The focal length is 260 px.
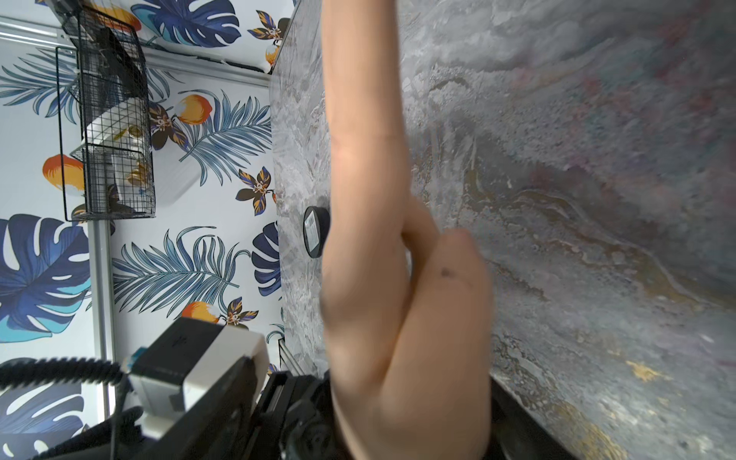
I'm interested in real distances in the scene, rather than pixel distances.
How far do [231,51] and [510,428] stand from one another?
0.821 m

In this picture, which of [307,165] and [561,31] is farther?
[307,165]

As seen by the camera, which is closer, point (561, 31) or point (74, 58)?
point (561, 31)

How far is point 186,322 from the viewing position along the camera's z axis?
0.137 m

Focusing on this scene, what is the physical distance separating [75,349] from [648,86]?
91.3cm

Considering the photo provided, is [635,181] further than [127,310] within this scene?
No

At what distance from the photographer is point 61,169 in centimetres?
53.8

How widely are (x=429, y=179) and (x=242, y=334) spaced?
0.592 feet

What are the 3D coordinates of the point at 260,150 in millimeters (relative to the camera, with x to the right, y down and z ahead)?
(-282, -204, 754)

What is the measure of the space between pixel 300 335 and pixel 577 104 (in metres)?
0.596

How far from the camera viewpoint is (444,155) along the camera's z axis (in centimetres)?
21.3

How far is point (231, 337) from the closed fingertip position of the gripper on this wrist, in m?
0.079

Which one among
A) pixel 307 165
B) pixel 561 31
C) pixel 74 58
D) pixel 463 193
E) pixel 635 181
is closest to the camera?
pixel 635 181

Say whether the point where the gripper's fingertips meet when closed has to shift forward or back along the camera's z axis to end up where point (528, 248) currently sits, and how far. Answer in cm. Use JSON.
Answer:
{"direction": "forward", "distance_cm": 6.6}

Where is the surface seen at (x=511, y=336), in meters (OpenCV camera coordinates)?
(0.104, 0.070, 0.173)

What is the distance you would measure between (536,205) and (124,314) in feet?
2.661

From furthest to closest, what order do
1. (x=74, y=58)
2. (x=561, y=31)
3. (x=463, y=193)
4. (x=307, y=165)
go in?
1. (x=74, y=58)
2. (x=307, y=165)
3. (x=463, y=193)
4. (x=561, y=31)

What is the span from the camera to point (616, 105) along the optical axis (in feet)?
0.409

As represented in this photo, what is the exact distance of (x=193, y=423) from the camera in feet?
0.212

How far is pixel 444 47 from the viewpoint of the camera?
0.682ft

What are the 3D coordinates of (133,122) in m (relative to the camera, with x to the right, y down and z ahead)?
(-0.450, -0.193, 0.517)

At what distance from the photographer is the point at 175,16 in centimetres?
54.0

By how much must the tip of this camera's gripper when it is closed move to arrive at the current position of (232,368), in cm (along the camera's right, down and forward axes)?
(-4.2, -0.6, -1.0)

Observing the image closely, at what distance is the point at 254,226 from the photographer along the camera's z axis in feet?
2.438

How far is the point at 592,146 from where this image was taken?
0.133m

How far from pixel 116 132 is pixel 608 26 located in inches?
27.82

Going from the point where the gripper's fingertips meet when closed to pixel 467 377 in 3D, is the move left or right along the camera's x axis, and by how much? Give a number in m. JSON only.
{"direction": "right", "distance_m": 0.025}
